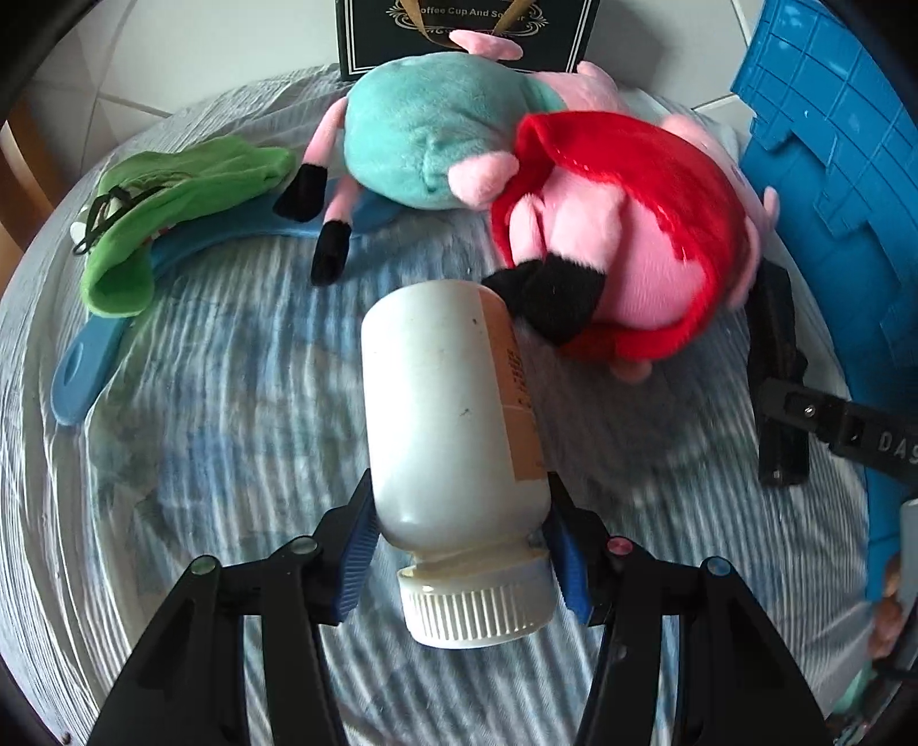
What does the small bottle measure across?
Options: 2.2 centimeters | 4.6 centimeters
4.6 centimeters
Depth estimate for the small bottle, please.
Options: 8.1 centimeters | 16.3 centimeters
8.1 centimeters
